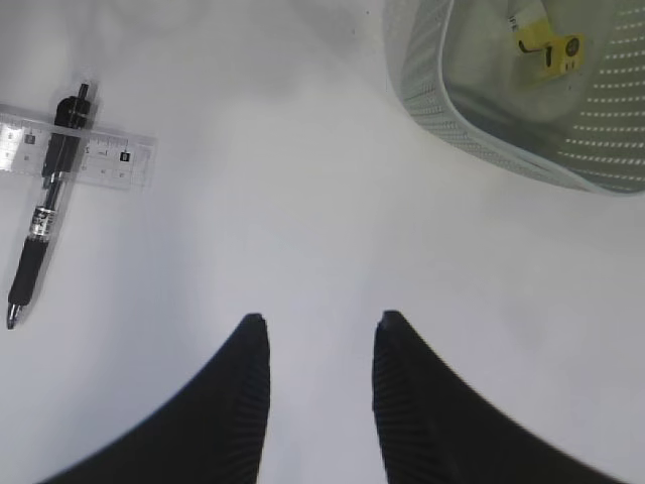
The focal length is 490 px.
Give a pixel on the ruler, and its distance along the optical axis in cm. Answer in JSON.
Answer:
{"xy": [102, 156], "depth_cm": 28.6}

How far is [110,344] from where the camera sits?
306 mm

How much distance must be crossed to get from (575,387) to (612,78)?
223 millimetres

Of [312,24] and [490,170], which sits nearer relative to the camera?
[312,24]

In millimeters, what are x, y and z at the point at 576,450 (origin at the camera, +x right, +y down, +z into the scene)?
(190, 171, 376)

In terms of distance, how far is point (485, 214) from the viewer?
1.131 ft

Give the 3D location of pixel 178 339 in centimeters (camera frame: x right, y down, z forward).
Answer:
(-9.2, 7.3, 31.4)

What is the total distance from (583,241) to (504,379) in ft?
0.377

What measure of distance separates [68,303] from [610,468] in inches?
16.05

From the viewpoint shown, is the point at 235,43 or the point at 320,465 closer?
the point at 235,43

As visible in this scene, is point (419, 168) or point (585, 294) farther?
point (585, 294)

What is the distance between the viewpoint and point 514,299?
35.5 centimetres

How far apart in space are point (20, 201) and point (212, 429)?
27.2cm

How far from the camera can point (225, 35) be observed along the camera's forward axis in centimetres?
30.2

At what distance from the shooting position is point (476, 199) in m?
0.342

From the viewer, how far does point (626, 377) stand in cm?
37.8

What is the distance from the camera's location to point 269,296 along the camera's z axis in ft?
1.056

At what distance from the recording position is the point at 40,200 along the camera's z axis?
0.287 meters
